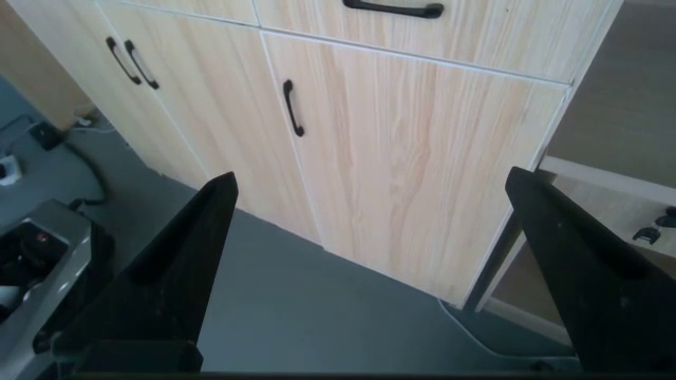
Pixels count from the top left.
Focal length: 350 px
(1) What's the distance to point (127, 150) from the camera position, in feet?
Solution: 5.0 feet
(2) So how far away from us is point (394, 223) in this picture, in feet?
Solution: 2.5 feet
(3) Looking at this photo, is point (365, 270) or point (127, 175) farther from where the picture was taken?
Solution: point (127, 175)
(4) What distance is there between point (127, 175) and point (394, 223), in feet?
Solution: 4.0 feet
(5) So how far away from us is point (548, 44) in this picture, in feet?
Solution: 1.2 feet
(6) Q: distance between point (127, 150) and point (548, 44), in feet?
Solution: 5.3 feet
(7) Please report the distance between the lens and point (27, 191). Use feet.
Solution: 4.6 feet
